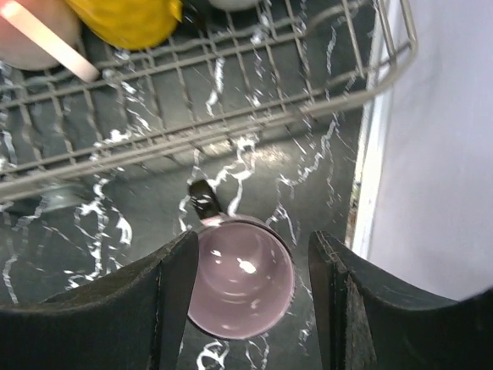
(1) Left or right: where is the glossy mauve ceramic mug @ column 246, row 279 relative to the jaws?
Solution: left
(2) Find the distance between the glossy mauve ceramic mug @ column 246, row 279 and the camera. [inches] A rough figure will do. Leave out the unit.
Solution: 12
